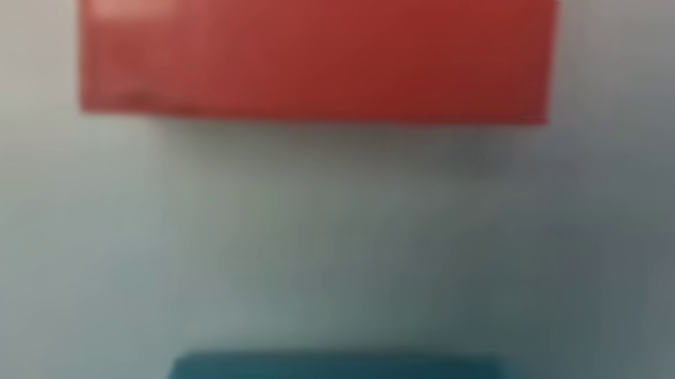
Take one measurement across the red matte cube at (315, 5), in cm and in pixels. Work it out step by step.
True size ≈ 4.2 cm
Opposite edges: (79, 5), (557, 5)
Size in pixels = 557 - 79 = 478 px
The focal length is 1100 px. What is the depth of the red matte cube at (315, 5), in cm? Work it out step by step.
Distance = focal length × true size / size in pixels = 1100 × 4.2 / 478 = 9.7 cm
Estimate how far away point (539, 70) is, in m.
0.098
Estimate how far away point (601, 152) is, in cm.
13.6
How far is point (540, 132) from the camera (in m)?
0.135
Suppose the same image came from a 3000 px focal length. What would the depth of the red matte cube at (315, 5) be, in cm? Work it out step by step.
Distance = focal length × true size / size in pixels = 3000 × 4.2 / 478 = 26.4 cm
